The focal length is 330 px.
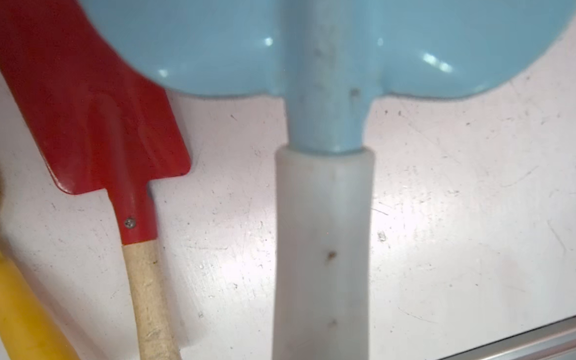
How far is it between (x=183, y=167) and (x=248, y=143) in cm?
3.6

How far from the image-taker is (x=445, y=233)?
202mm

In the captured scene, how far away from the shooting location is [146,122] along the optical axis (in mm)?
174

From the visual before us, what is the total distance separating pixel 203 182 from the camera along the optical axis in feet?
0.619

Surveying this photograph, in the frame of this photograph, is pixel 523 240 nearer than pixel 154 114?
No

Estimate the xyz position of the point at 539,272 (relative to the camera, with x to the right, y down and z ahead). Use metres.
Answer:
(0.175, 0.060, 0.211)

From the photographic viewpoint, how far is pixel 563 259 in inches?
8.25

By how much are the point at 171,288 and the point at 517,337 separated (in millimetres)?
246

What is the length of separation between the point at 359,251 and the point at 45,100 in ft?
0.555

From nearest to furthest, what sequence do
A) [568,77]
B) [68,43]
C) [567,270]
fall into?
[68,43] → [568,77] → [567,270]

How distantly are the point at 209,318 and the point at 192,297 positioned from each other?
1.7cm

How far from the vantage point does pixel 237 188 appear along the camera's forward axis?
190mm

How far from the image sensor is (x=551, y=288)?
0.214 metres

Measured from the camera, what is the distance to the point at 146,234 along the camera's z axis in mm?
176

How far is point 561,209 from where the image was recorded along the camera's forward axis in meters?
0.202

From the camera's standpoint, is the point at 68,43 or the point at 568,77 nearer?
the point at 68,43

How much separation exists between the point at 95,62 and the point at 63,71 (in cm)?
1.4

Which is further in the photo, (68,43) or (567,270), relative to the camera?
(567,270)

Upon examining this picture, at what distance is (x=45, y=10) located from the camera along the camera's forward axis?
6.16 inches

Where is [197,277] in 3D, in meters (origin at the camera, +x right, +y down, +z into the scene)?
(-0.054, 0.056, 0.199)

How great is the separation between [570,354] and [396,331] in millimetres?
146

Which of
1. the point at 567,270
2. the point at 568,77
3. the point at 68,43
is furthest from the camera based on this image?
the point at 567,270

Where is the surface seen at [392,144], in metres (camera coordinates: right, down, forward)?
(0.060, -0.019, 0.189)
